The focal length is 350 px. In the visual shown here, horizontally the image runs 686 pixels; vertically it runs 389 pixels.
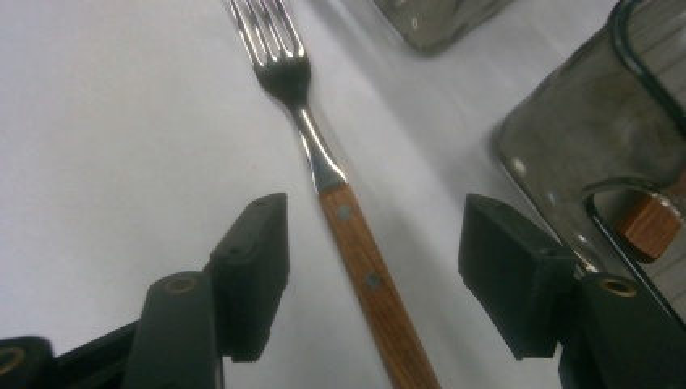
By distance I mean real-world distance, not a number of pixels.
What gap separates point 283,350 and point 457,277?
75 mm

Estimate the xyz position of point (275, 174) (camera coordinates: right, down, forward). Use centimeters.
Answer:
(-2.8, -0.9, 14.9)

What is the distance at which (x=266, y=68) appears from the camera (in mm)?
153

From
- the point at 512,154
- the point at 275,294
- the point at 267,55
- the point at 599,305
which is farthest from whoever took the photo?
the point at 267,55

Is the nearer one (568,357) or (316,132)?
(568,357)

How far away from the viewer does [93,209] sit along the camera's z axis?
0.15 metres

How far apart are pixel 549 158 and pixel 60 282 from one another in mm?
197

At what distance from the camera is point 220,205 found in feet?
0.49

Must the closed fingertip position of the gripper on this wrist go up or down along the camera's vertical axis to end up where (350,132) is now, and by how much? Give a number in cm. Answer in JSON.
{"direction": "up", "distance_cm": 3.5}

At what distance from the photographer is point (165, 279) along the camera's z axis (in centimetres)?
6.7

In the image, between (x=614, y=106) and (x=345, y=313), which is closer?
(x=614, y=106)

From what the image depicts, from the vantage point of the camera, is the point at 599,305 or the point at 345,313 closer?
the point at 599,305

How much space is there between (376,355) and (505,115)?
11.1 cm

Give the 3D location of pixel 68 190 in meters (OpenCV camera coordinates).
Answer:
(-0.121, -0.002, 0.154)

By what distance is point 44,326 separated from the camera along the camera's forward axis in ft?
0.49

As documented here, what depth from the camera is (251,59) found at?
156 mm

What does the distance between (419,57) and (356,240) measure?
0.08 m

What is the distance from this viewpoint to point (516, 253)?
74 millimetres

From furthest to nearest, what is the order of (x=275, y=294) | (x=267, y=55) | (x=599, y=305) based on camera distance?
(x=267, y=55), (x=275, y=294), (x=599, y=305)

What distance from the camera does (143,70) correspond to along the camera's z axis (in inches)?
6.23

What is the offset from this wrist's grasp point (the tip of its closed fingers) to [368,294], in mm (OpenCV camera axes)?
(1, 31, 27)

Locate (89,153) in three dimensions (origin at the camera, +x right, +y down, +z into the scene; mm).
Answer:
(-112, -19, 155)

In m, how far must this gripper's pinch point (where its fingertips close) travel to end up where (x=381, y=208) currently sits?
0.03

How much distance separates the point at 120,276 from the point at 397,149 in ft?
0.42

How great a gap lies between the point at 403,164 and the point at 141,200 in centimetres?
11.4

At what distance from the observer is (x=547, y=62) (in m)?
0.15

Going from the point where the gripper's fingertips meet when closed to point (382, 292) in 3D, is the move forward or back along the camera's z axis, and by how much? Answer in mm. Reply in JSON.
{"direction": "forward", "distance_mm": 27}
